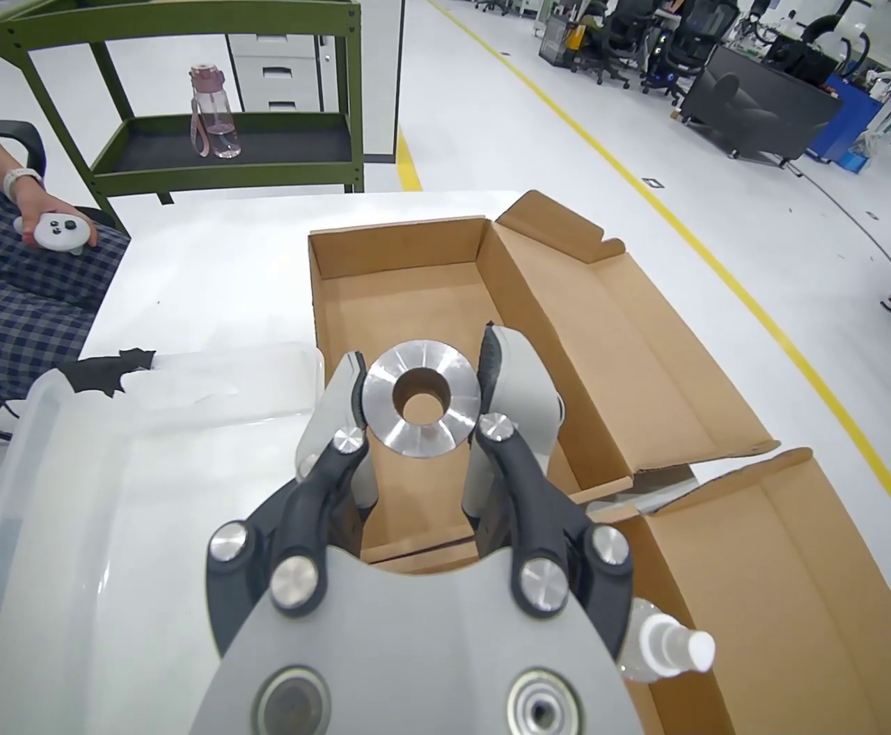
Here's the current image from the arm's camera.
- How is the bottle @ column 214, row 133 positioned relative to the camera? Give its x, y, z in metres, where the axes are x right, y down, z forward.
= (-0.594, -0.608, 0.872)
